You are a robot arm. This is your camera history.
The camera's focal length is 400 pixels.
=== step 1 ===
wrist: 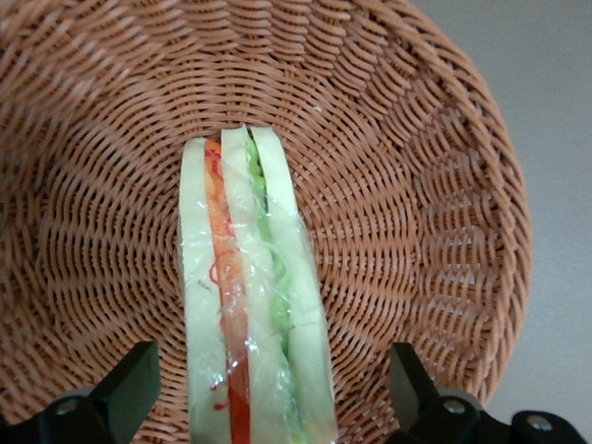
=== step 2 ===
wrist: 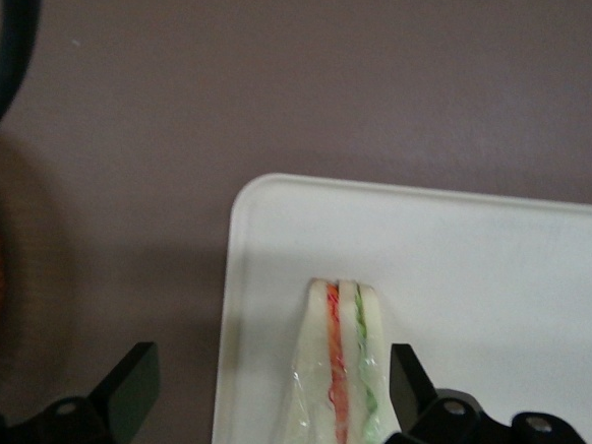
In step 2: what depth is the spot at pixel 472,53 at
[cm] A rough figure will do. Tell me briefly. Roughly 27 centimetres from the viewpoint.
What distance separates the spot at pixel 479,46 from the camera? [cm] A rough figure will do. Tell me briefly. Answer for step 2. Depth: 27 centimetres.
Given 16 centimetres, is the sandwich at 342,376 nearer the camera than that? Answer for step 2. No.
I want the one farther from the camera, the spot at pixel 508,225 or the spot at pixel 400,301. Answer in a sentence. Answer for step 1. The farther one is the spot at pixel 400,301.
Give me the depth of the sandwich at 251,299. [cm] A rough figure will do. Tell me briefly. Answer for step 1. About 14 centimetres.
